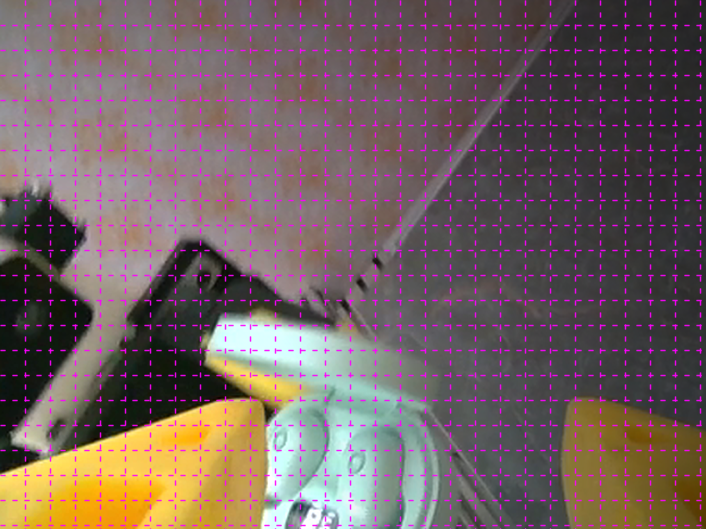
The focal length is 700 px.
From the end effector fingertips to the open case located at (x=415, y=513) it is 0.064 m.
